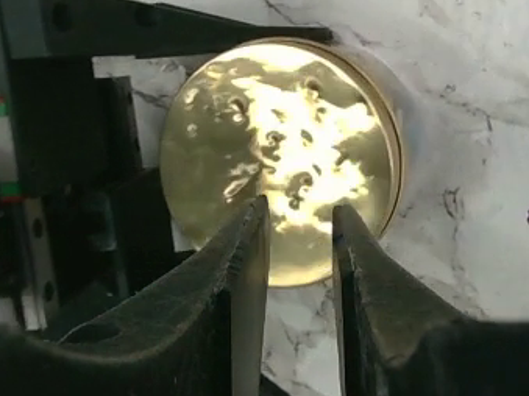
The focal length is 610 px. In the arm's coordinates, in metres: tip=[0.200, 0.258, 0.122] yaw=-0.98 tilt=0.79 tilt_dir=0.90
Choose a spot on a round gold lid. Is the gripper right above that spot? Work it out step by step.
Round gold lid: pixel (281, 122)
Where the gripper would land: (348, 181)
Gap right in the picture ≈ -0.022 m
Gap up in the picture ≈ 0.018 m
Picture right, in the arm's axes = (cos(yaw), sin(yaw)) = (cos(-0.98), sin(-0.98)) = (0.557, -0.830)
Picture up, in the arm's axes = (-sin(yaw), cos(yaw)) = (0.830, 0.557)
Move = gap right × picture right + gap up × picture up = -0.022 × (0.557, -0.830) + 0.018 × (0.830, 0.557) = (0.003, 0.028) m
Target = tip + move = (0.200, 0.258) + (0.003, 0.028) = (0.203, 0.286) m
Length of the move = √(0.003² + 0.028²) = 0.028 m
Lined up (within 0.02 m)? 0.028 ≥ 0.02, so no
